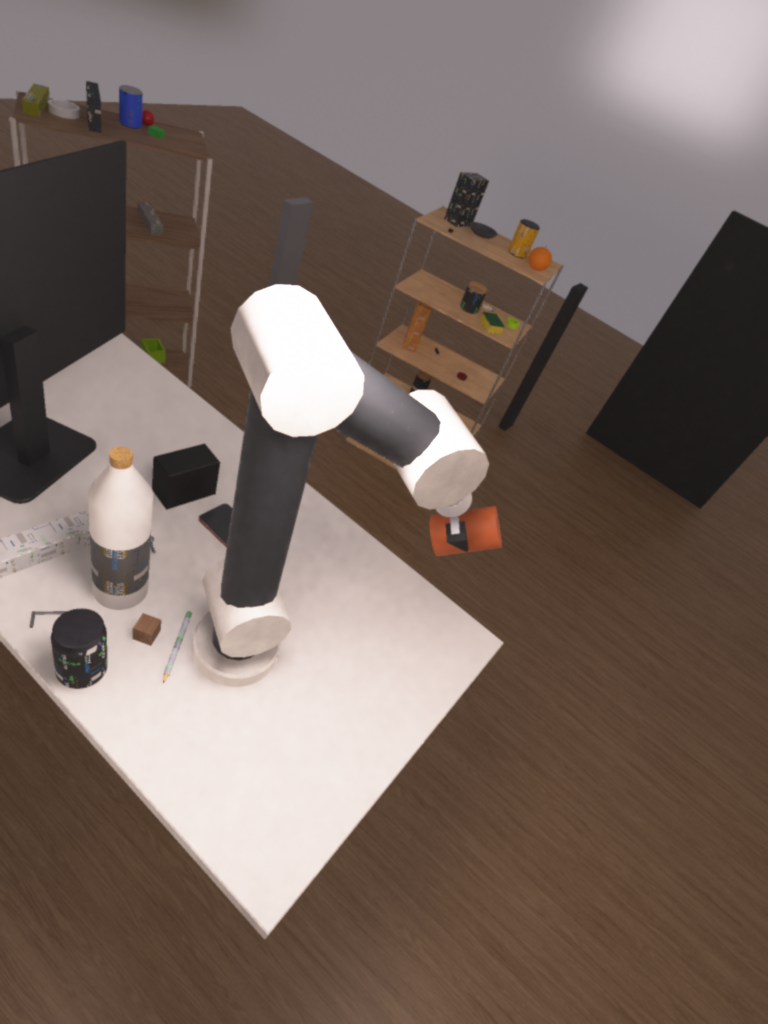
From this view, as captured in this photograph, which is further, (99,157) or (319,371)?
(99,157)

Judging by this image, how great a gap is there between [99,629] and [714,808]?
6.825ft

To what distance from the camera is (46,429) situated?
1.172 metres

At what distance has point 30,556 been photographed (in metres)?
1.024

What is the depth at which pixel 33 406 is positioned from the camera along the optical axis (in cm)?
110.6

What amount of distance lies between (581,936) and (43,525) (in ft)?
5.533

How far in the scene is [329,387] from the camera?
62.1cm

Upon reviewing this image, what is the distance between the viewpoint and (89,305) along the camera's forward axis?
3.854ft

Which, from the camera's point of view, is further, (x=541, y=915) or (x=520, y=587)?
(x=520, y=587)

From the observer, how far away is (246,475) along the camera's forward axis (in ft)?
2.395

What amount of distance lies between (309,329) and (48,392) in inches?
39.07

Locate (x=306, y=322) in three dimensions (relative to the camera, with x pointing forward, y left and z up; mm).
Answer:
(610, 77, 187)

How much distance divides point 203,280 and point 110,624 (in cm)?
293.7

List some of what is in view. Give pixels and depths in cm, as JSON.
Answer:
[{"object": "mug", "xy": [476, 531], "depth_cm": 101.9}, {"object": "monitor", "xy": [55, 299], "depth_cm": 107.9}]

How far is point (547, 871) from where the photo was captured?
175.1 centimetres

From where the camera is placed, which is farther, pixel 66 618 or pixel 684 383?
pixel 684 383

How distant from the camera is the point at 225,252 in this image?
3.790 meters

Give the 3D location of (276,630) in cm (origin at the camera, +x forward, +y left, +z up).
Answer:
(93.5, 16.3, -17.9)
